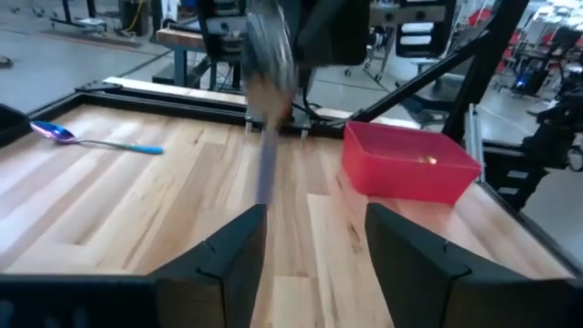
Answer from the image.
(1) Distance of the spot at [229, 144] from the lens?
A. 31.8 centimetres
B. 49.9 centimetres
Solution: B
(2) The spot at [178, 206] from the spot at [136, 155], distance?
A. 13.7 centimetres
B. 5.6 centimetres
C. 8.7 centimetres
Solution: A
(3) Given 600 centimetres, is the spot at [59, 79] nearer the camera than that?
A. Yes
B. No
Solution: A
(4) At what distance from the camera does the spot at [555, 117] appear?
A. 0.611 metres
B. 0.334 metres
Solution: A
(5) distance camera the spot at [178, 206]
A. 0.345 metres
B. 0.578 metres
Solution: A
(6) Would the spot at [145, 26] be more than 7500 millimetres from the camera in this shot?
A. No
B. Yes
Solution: A
